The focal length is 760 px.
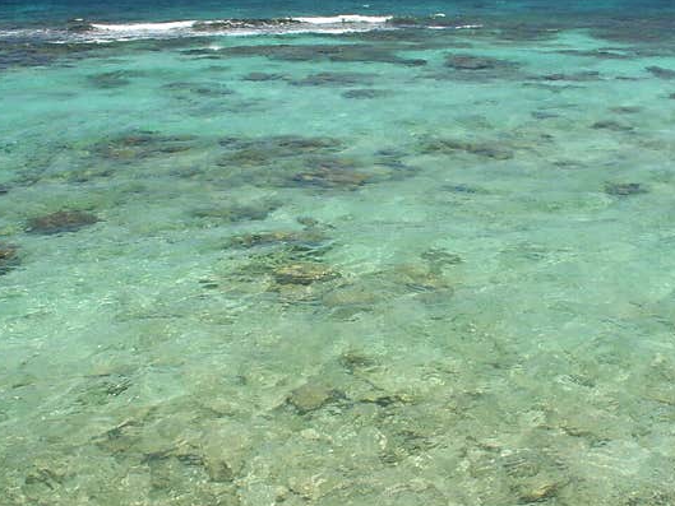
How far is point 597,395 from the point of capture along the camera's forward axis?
5.45 m

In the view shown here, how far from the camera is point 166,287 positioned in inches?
298

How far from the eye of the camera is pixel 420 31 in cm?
3392

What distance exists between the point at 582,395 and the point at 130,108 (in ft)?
43.9

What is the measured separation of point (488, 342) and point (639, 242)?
10.3ft

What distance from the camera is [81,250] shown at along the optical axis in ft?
28.2

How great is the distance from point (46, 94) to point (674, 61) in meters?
17.9

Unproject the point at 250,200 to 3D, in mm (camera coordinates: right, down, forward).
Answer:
(-1133, -682, 10211)

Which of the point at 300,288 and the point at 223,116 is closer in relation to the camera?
the point at 300,288

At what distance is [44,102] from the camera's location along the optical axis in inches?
692

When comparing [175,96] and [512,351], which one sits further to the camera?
[175,96]

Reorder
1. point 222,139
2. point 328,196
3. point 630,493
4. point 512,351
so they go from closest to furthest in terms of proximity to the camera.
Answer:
1. point 630,493
2. point 512,351
3. point 328,196
4. point 222,139

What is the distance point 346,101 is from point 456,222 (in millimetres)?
8370

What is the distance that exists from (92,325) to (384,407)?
2887 mm

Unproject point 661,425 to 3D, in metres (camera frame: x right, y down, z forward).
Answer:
(2.26, 1.20, 5.03)

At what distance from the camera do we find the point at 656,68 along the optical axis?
21.6 metres

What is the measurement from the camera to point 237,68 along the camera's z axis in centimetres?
2231

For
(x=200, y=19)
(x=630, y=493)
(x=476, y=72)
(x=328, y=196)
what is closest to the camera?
(x=630, y=493)

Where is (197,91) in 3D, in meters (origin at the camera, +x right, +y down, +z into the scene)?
(-3.30, -3.82, 18.62)

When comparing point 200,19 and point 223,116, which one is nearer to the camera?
point 223,116

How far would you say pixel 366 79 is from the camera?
20.0 metres

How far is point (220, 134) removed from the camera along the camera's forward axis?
1408cm

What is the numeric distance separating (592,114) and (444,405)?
11504 millimetres
